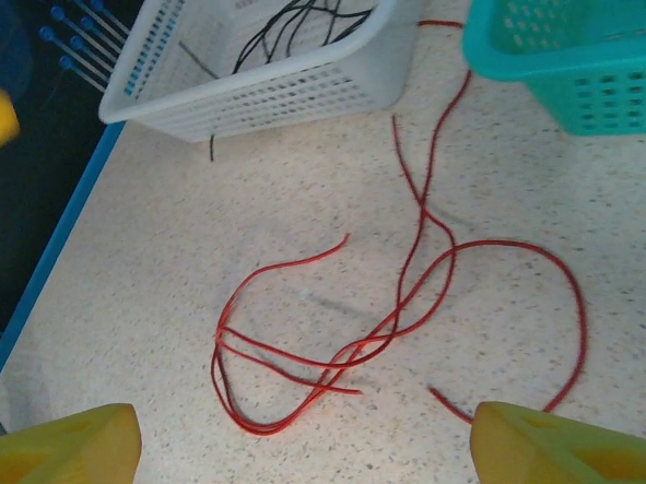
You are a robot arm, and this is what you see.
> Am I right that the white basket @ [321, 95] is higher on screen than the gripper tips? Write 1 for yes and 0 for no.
1
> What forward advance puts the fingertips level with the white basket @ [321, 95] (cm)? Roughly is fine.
around 31cm
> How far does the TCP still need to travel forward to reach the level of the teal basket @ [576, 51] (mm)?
around 137mm
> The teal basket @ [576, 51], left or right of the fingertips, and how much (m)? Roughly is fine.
0.12m to the right
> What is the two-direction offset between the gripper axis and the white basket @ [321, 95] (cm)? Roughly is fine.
2cm to the right, 4cm up
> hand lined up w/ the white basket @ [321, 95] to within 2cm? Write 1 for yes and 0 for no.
0
